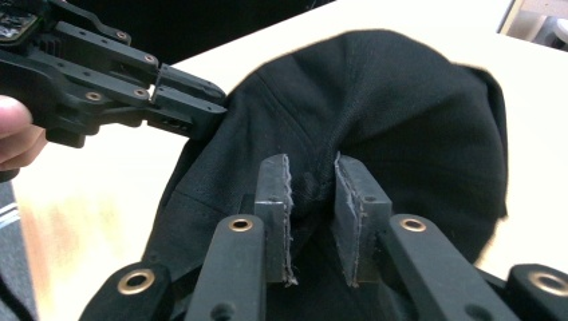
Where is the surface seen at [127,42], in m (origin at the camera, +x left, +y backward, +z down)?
(0.097, -0.180, -0.074)

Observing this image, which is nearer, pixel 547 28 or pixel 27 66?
pixel 27 66

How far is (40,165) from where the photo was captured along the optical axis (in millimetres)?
291

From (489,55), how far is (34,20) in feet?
1.52

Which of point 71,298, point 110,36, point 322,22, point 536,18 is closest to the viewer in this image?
point 110,36

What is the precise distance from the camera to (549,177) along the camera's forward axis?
0.784 ft

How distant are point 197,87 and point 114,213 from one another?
14.4 cm

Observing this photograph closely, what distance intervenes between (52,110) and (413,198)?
168 millimetres

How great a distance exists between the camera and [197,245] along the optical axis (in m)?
0.13

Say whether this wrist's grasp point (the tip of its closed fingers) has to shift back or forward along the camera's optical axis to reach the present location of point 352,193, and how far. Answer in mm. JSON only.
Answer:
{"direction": "back", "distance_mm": 30}

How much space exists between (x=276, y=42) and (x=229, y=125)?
1.078 ft

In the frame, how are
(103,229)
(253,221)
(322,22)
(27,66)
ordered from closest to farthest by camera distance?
(253,221)
(27,66)
(103,229)
(322,22)

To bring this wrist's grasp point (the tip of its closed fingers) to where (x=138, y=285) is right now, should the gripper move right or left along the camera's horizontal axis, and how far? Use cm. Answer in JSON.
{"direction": "left", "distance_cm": 3.7}

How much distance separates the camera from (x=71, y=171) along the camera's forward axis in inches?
11.05

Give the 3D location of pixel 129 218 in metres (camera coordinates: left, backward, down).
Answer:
(0.127, -0.239, 0.048)

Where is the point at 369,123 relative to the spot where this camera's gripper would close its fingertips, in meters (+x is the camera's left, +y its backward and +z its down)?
(-0.025, -0.003, -0.021)

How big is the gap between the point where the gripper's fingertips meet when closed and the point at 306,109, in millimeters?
47

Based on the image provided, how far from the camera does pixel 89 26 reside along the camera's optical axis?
0.17 meters

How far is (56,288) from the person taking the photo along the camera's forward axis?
0.20 meters

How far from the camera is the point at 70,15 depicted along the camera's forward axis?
163 millimetres

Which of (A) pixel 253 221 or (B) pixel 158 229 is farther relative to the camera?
(B) pixel 158 229

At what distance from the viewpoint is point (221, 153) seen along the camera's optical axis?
149 mm

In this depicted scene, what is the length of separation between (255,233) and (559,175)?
29.1 centimetres

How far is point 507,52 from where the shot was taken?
0.38m

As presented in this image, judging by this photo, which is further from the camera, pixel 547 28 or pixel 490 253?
pixel 547 28

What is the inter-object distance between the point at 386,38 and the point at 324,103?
4.5cm

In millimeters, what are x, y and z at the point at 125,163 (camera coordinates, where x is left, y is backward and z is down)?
(155, -284, 4)
